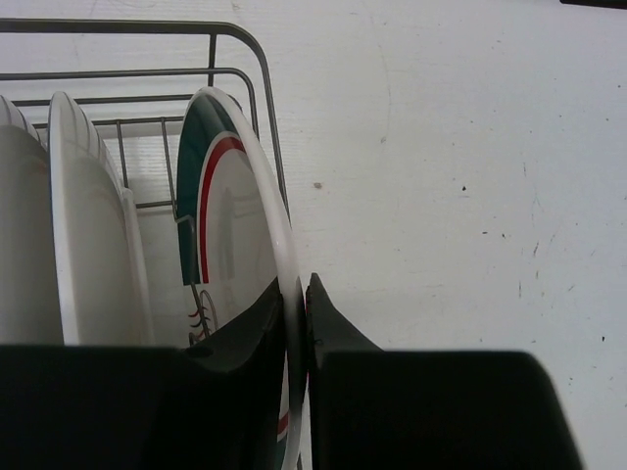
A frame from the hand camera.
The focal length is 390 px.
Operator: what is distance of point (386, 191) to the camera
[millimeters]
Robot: Approximately 345 mm.
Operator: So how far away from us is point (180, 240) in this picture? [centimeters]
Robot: Approximately 28.1 cm.
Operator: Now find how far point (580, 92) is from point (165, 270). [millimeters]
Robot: Approximately 447 mm.
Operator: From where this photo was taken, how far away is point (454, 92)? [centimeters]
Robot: Approximately 36.2 cm.
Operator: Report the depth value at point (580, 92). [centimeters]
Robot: Approximately 39.9 cm.
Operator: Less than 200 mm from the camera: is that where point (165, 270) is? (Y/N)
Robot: N.
